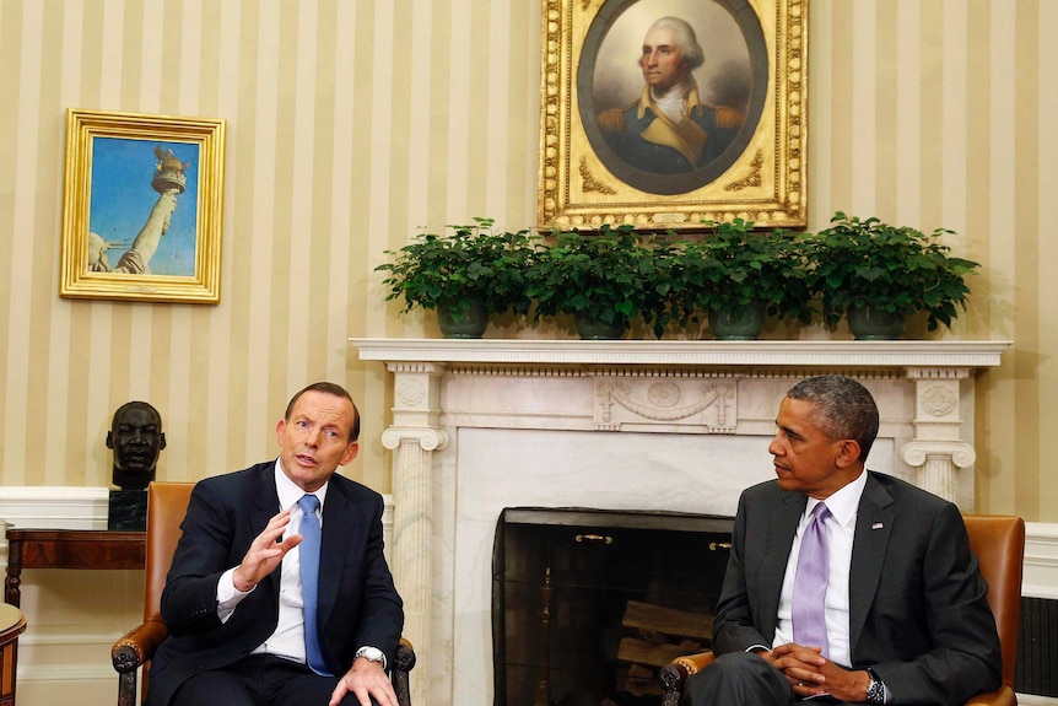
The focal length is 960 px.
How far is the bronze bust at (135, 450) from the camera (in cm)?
431.6
